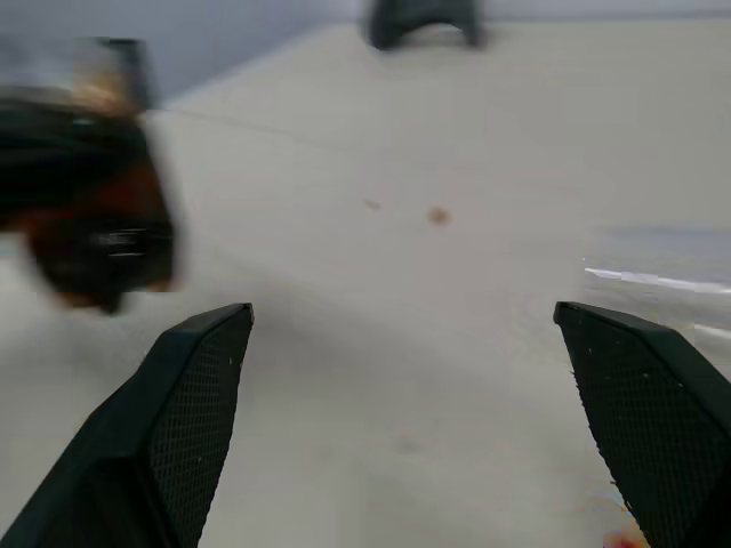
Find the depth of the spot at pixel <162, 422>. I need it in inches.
That's 2.4 in.

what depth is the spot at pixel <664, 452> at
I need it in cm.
The depth is 6.8 cm.

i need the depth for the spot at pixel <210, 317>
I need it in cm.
Roughly 8.5 cm.

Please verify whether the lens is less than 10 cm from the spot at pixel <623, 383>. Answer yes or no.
Yes

